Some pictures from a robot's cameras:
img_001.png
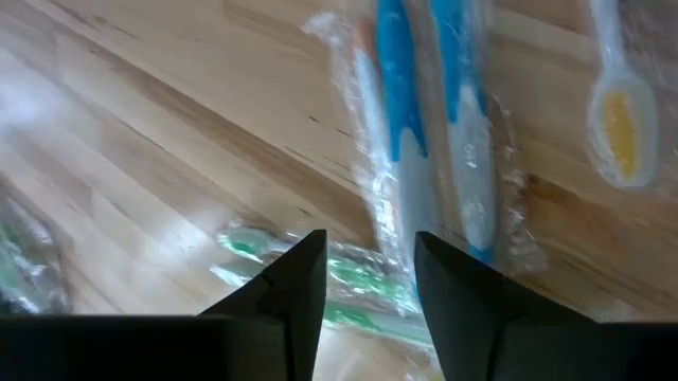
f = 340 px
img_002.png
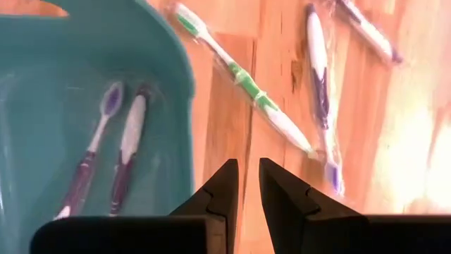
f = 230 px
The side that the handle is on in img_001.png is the right.
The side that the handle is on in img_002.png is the left.
